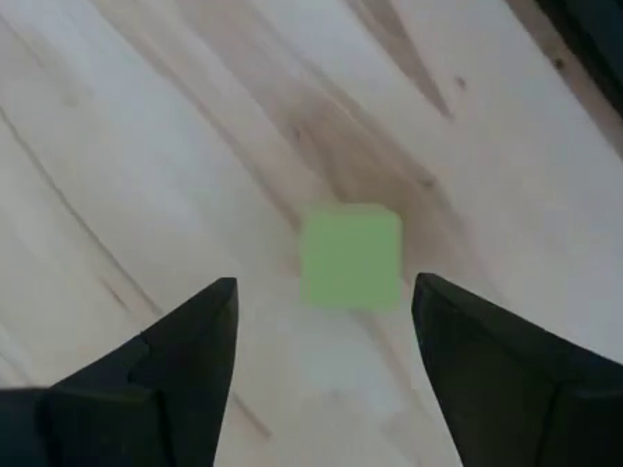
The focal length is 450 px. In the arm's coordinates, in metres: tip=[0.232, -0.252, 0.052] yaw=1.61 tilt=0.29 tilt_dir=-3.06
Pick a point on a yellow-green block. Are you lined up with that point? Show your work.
Yellow-green block: at (350, 246)
Where the gripper would land: (320, 274)
Offset right in the image ~ 0.009 m
Offset up in the image ~ 0.009 m
Image right, in the arm's axes = (cos(yaw), sin(yaw)) = (cos(1.61), sin(1.61)) = (-0.039, 0.999)
Image up, in the arm's axes = (-sin(yaw), cos(yaw)) = (-0.999, -0.039)
Move = offset right * image right + offset up * image up = 0.009 * (-0.039, 0.999) + 0.009 * (-0.999, -0.039) = (-0.009, 0.009) m
Target = tip + move = (0.232, -0.252) + (-0.009, 0.009) = (0.223, -0.243) m
Length of the move = sqrt((-0.009)**2 + 0.009**2) = 0.013 m
Lined up (within 0.02 m)? 0.013 < 0.02, so yes
